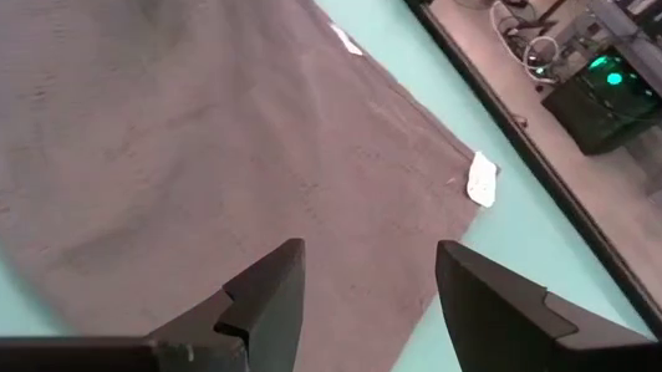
Which is farther away in this picture, the spot at column 275, row 283 or the spot at column 197, row 355?

the spot at column 275, row 283

From the camera, how far is the spot at column 202, row 330 (inches)? A rough figure will do.

2 inches

Need depth of the spot at column 263, row 284 from the camera. Give it in inches. A rough figure will do.

3 inches

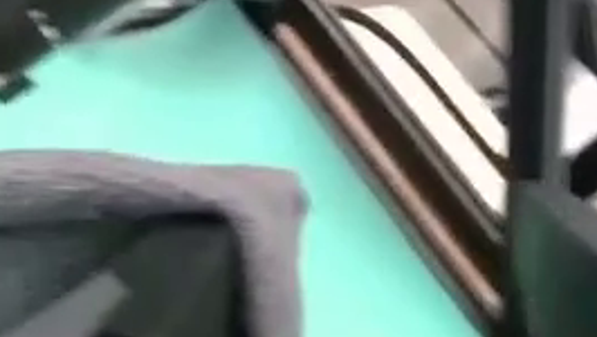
From the camera, how far is the spot at column 28, row 214 (inches)? A rough figure will do.

3 inches

Need depth of the spot at column 155, row 272 from the camera. Give it in inches. A rough figure will do.

3 inches

